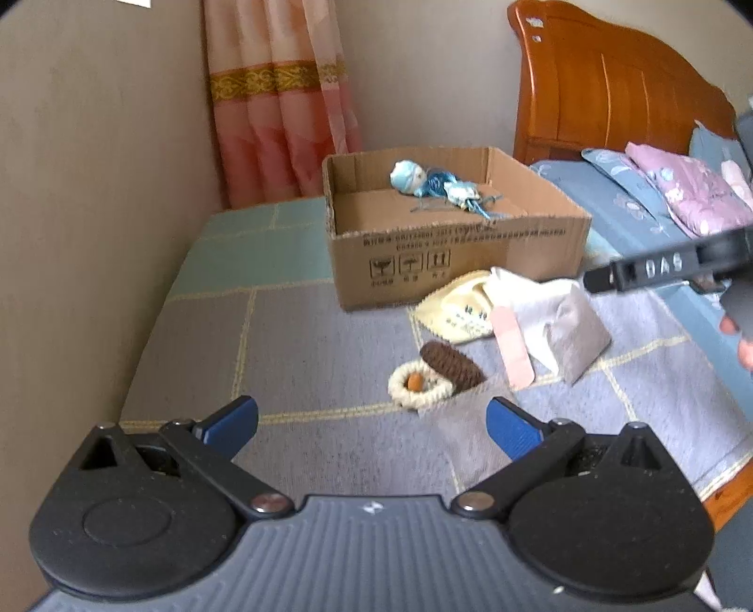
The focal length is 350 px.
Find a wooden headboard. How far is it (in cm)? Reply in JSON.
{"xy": [597, 84], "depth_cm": 84.8}
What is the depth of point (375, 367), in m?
0.262
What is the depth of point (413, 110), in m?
1.023
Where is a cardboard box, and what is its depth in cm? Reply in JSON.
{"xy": [390, 253], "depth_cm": 27.5}
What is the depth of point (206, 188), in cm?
57.9
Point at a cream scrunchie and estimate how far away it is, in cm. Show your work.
Pixel: (437, 387)
Opposite edges: (394, 370), (437, 402)
Size in pixels = √((437 − 394)² + (402 − 370)²) = 54 px
True size ≈ 3.7 cm
Distance from the camera = focal length × true size ÷ size in pixels = 350 × 3.7 ÷ 54 = 24.0 cm
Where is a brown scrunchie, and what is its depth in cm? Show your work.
Pixel: (448, 362)
Opposite edges: (428, 341), (474, 386)
Size in pixels = √((474 − 428)² + (386 − 341)²) = 64 px
True size ≈ 4.5 cm
Distance from the camera = focal length × true size ÷ size in pixels = 350 × 4.5 ÷ 64 = 24.6 cm
